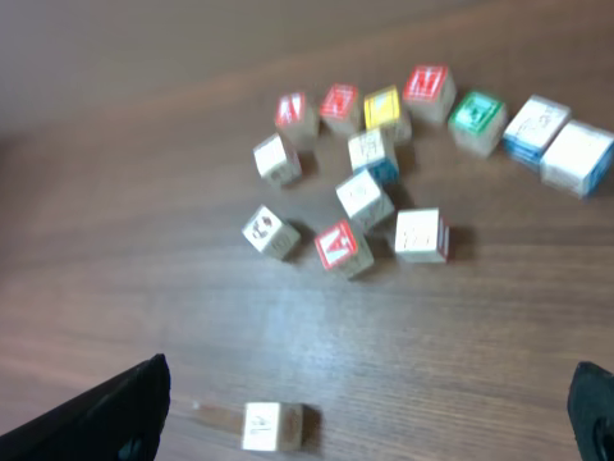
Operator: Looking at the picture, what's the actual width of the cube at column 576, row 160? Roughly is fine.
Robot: 4 centimetres
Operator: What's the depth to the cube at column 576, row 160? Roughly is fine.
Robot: 25 centimetres
